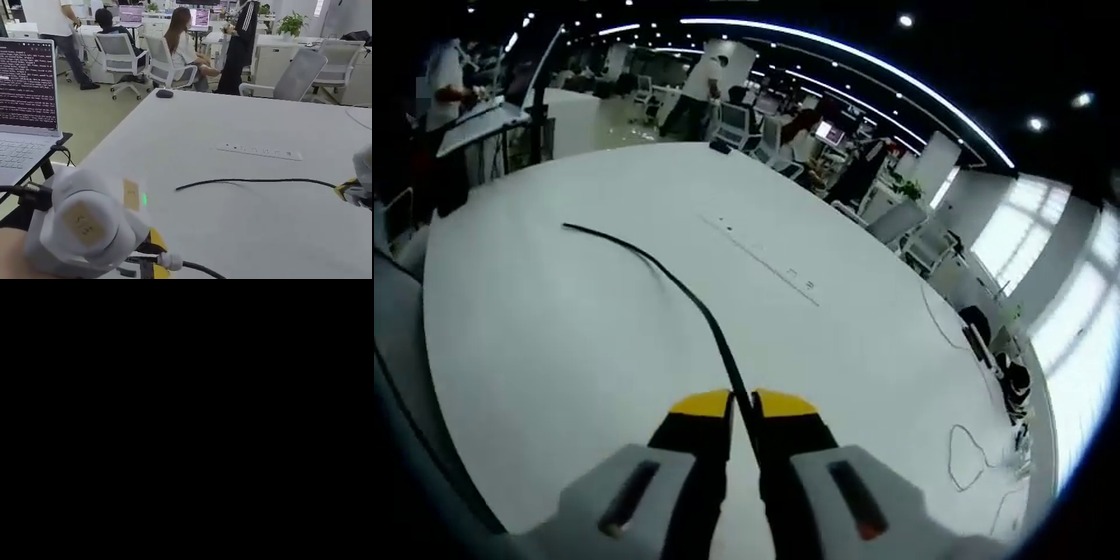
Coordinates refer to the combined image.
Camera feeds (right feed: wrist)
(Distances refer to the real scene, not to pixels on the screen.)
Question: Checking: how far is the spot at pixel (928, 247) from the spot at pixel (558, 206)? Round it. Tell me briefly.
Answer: 294 cm or so.

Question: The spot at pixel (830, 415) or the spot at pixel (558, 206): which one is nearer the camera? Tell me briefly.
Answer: Looks like the spot at pixel (830, 415).

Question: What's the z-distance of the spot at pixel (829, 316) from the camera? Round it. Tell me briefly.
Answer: 43 cm or so.

